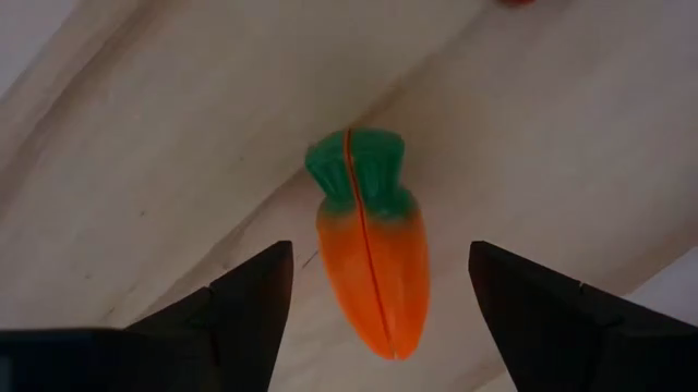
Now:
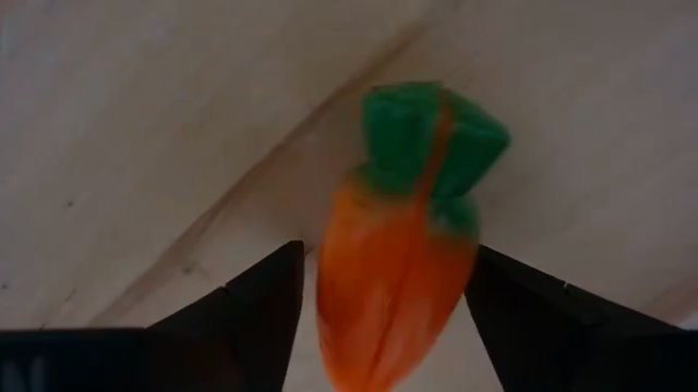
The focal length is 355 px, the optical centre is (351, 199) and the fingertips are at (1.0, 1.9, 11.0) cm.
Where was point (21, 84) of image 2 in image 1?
[117, 132]
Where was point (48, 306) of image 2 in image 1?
[116, 295]
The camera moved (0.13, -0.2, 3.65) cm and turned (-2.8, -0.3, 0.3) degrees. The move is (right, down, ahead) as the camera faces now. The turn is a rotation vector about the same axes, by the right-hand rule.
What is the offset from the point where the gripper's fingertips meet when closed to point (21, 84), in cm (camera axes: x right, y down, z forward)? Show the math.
Match in image 1: (117, 132)
Lens distortion: small
With the camera's turn undone = (117, 132) rotated by (2.8, 0.3, -0.3) degrees = (117, 115)
Parallax in x = 117 − 21 = 96 px
Pixels from centre = 117 − 351 = -234 px
Depth = (focal length × move right − pixels from centre × move ahead) / parallax = (355 × 0.13 − (-234) × 3.65) / 96 = (46.15 − (-854.1)) / 96 = 900.25 / 96 = 9.4 cm
Right of the camera ≈ -8.9 cm
Down from the camera ≈ -3.1 cm
Offset = (right, down, depth) − fingertips = (-8.9, -3.1, 9.4) − (1.0, 1.9, 11.0) = (-9.9, -5.0, -1.6) cm
Would closing now pinch that exact spot? no
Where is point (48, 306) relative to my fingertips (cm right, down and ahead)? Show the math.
Match in image 1: (116, 295)
Lens distortion: small
With the camera's turn undone = (116, 295) rotated by (2.8, 0.3, -0.3) degrees = (122, 278)
Parallax in x = 122 − 48 = 74 px
Pixels from centre = 122 − 351 = -229 px
Depth = (focal length × move right − pixels from centre × move ahead) / parallax = (355 × 0.13 − (-229) × 3.65) / 74 = (46.15 − (-835.85)) / 74 = 882 / 74 = 11.9 cm
Right of the camera = (x − centre x) × depth / focal length = (48 − 351) × 11.9 / 355 = -10.2 cm
Down from the camera = (y − centre y) × depth / focal length = (306 − 199) × 11.9 / 355 = 3.6 cm
Offset = (right, down, depth) − fingertips = (-10.2, 3.6, 11.9) − (1.0, 1.9, 11.0) = (-11.2, 1.7, 0.9) cm
Would closing now pinch that exact spot? no
